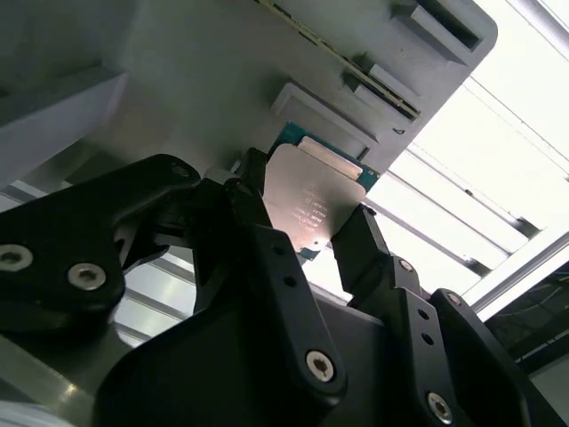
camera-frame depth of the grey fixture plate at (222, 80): 7 inches.
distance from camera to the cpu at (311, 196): 6 inches.
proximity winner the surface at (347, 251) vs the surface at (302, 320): The surface at (302, 320).
